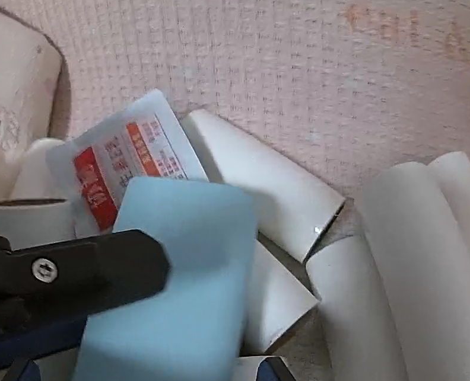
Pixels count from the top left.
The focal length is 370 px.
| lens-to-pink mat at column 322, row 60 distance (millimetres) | 218 |
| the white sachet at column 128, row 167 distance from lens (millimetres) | 184 |
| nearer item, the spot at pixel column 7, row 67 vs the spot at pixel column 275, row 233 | spot at pixel column 275, row 233 |
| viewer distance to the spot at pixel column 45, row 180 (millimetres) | 201 |
